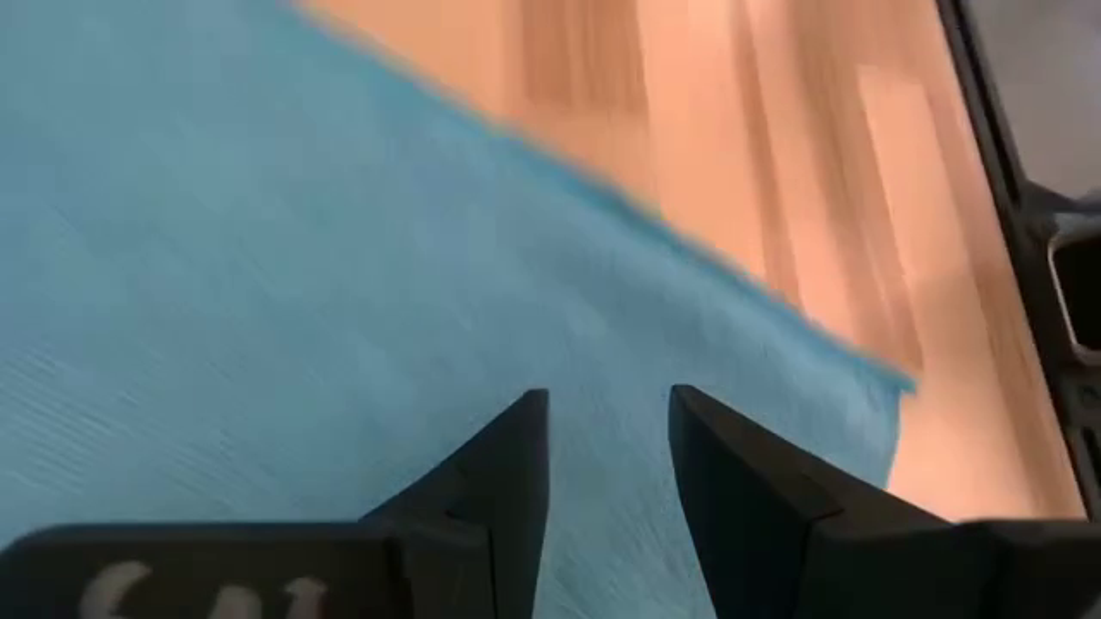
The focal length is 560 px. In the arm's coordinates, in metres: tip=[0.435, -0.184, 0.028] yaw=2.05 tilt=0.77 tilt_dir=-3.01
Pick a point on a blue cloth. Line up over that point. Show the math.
Blue cloth: pixel (312, 267)
Where the gripper would land: (540, 444)
Gap right in the image ≈ -0.064 m
Gap up in the image ≈ 0.043 m
Image right, in the arm's axes = (cos(yaw), sin(yaw)) = (cos(2.05), sin(2.05)) = (-0.461, 0.887)
Image up, in the arm's axes = (-sin(yaw), cos(yaw)) = (-0.887, -0.461)
Move = gap right · image right + gap up · image up = -0.064 · (-0.461, 0.887) + 0.043 · (-0.887, -0.461) = (-0.009, -0.077) m
New position = tip + move = (0.435, -0.184) + (-0.009, -0.077) = (0.426, -0.261) m
Length of the move = √((-0.009)² + (-0.077)²) = 0.078 m
Lined up before the move (within 0.02 m)? 0.078 ≥ 0.02, so no
